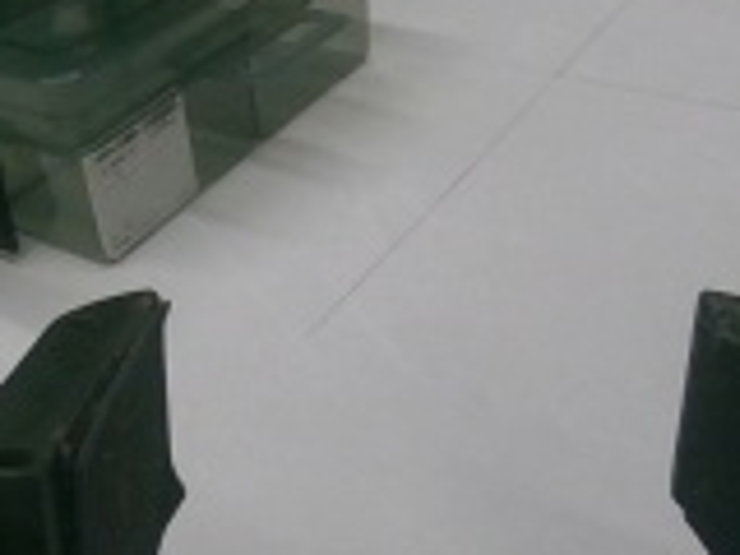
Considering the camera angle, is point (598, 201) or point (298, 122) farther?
point (298, 122)

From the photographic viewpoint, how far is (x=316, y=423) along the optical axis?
0.197 metres

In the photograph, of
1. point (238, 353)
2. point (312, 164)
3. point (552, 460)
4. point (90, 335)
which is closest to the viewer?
point (90, 335)

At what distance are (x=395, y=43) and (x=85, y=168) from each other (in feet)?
0.464

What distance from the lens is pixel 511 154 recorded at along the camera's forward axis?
0.275m

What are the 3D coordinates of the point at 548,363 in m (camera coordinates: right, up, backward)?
(0.036, -0.018, -0.206)

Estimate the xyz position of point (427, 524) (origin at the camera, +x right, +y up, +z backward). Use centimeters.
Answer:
(1.0, -4.4, -17.5)

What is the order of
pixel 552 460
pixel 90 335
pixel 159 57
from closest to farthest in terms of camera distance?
pixel 90 335 → pixel 552 460 → pixel 159 57

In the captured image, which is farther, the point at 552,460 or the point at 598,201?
the point at 598,201

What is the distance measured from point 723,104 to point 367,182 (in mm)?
104

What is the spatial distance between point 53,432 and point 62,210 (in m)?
0.175

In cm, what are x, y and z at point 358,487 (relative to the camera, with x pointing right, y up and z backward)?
(-0.2, -3.9, -18.3)

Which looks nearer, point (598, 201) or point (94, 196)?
point (94, 196)

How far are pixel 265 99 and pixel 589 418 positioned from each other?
0.135 meters

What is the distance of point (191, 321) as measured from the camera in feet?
0.741

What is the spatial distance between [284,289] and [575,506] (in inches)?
3.47

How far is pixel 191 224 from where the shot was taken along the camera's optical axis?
25.8 centimetres

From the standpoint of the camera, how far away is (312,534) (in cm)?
17.5

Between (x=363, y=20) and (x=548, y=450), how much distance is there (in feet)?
0.568

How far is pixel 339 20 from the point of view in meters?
0.292

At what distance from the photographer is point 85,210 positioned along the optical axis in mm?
235

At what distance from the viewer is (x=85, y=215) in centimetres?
23.7

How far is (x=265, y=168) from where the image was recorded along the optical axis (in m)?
0.278
